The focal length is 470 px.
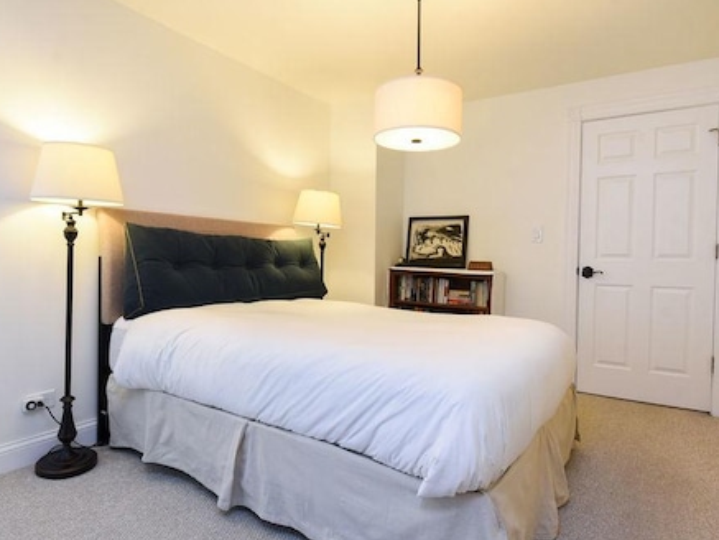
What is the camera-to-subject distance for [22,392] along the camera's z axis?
2.19 m

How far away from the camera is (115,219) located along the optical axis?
250 centimetres

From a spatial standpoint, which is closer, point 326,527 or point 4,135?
point 326,527

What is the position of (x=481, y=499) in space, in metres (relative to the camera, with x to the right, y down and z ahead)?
(0.34, 0.64, 1.32)

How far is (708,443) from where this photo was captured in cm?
266

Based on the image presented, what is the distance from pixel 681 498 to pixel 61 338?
2.97m

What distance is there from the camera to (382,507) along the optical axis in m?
1.46

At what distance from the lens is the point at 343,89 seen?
379 cm

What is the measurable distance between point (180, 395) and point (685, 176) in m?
3.45

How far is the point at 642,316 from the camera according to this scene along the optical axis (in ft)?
11.1

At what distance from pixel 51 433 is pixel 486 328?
218cm

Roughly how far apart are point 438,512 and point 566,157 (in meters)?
3.06

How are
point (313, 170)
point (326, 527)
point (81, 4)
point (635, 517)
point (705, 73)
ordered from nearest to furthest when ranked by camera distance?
point (326, 527) → point (635, 517) → point (81, 4) → point (705, 73) → point (313, 170)

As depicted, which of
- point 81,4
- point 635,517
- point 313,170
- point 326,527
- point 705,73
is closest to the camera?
point 326,527

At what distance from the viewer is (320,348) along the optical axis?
170 cm

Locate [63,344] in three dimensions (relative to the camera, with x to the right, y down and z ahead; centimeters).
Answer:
(-151, 38, 234)

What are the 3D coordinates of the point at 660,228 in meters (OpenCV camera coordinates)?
(2.10, -0.29, 3.33)

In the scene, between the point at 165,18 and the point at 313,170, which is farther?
the point at 313,170

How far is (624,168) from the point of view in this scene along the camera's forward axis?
3.44m

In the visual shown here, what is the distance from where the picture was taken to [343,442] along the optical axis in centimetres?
153

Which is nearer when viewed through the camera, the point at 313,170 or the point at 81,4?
the point at 81,4

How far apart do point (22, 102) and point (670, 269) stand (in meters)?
3.98

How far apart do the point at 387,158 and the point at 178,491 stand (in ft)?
9.98
